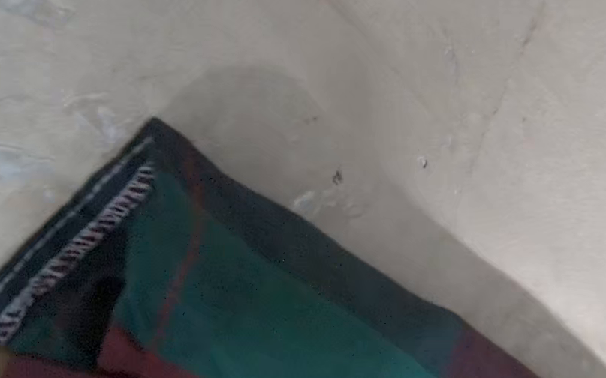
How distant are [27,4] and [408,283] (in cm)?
11.4

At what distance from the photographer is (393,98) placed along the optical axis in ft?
0.460

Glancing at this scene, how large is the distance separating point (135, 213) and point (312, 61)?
0.189 feet

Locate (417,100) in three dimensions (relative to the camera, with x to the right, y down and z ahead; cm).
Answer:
(3.3, -2.3, 14.1)

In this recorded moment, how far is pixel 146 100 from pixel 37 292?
2.00 inches

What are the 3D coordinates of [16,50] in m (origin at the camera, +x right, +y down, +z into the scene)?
(-0.065, -0.029, 0.131)

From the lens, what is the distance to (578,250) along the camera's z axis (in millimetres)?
147

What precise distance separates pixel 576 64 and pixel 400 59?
0.183 feet

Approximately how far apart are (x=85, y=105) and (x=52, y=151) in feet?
0.043

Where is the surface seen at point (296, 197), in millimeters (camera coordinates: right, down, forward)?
(-1, 3, 138)

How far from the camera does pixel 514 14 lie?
14.3cm

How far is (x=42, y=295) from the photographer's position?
0.131 meters

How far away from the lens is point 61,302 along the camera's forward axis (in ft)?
0.432

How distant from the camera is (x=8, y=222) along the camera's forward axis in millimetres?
131

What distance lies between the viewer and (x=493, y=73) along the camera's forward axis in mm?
143

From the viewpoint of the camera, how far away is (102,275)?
0.132m

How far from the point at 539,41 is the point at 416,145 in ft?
0.157

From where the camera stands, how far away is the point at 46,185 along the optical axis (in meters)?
0.132
